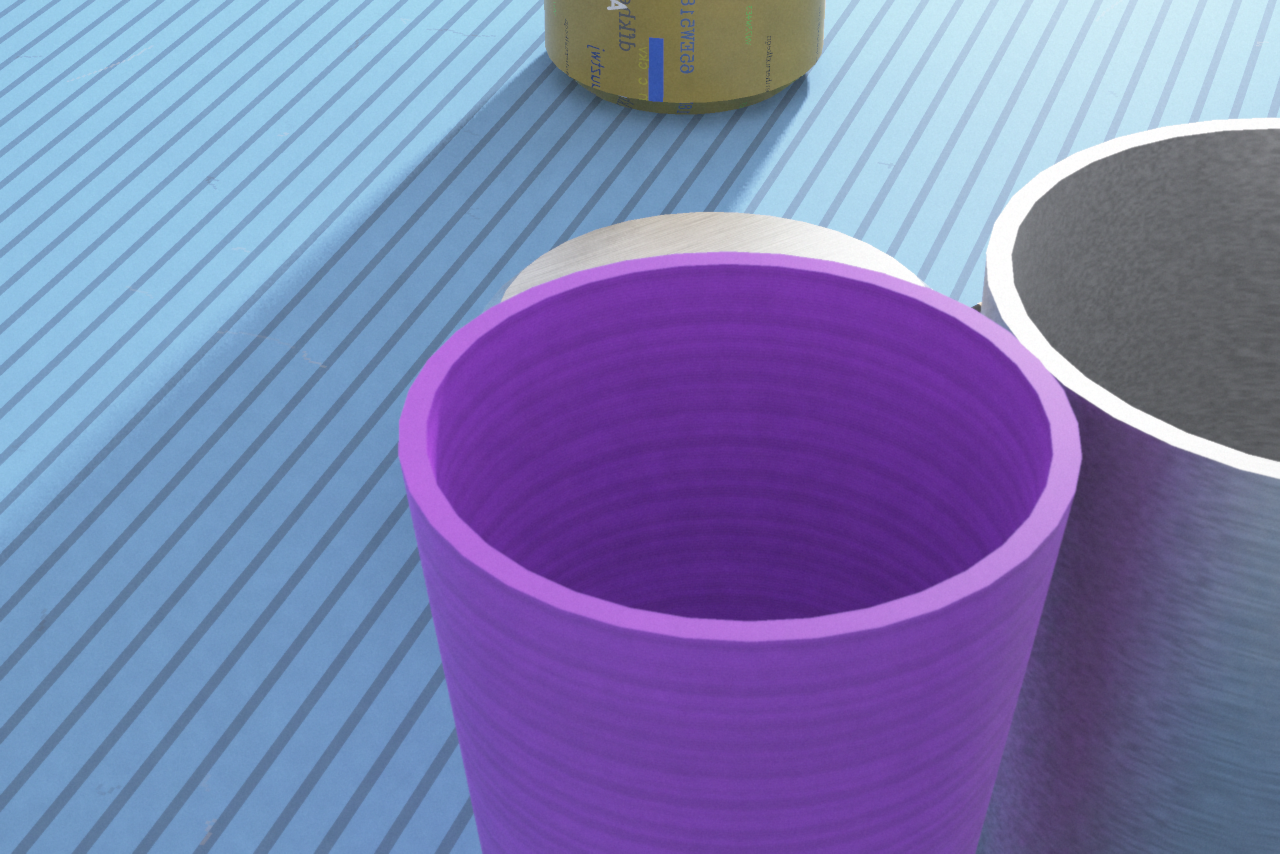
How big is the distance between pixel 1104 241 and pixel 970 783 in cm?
9.8

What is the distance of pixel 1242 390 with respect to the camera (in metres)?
0.34

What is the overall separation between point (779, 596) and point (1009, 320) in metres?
0.05

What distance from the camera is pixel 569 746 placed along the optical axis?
0.24 meters

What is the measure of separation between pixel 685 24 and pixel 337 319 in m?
0.11

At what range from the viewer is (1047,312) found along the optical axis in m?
0.32

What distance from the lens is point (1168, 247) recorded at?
0.33 meters

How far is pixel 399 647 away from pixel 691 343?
0.373 feet

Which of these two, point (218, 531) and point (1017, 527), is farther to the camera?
point (218, 531)

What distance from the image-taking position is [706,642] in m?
0.22

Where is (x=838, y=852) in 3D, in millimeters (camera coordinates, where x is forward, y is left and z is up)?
(243, -21, -45)

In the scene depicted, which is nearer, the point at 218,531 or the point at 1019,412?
the point at 1019,412

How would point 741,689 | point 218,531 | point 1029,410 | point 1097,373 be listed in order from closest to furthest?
point 741,689 < point 1029,410 < point 1097,373 < point 218,531

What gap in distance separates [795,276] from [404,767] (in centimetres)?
11.7

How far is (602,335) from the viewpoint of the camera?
0.28 metres

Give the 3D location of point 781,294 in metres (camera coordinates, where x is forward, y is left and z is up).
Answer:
(0.279, -0.017, 0.016)

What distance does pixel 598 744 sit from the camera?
9.22 inches

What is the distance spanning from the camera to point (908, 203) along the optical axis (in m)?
0.50

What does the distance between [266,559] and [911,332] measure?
159 millimetres

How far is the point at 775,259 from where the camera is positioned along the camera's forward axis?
279 mm

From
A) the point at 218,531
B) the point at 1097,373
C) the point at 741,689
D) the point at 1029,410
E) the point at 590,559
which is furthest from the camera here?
the point at 218,531

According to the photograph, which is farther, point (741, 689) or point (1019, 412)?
point (1019, 412)

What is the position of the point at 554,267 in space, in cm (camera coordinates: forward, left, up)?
(40.8, 1.5, 2.8)
